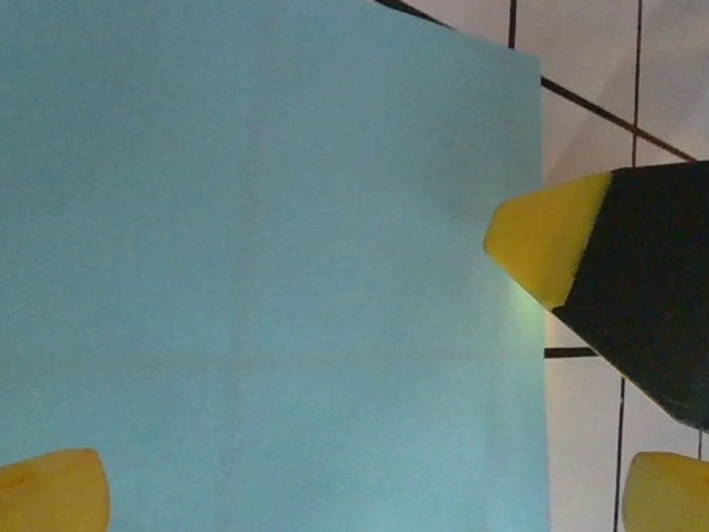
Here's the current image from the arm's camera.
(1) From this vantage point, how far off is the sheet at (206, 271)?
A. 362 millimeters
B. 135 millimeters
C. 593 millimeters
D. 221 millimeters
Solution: B. 135 millimeters
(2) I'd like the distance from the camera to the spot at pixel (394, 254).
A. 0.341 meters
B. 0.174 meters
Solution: B. 0.174 meters
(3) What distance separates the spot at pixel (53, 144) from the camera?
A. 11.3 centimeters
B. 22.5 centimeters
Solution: A. 11.3 centimeters
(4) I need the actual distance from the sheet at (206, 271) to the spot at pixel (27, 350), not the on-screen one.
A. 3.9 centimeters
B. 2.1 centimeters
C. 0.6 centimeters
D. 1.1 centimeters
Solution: A. 3.9 centimeters
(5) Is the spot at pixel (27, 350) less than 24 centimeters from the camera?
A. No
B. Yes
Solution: B. Yes
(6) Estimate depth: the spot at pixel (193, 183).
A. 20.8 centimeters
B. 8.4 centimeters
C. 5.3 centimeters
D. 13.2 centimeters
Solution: D. 13.2 centimeters
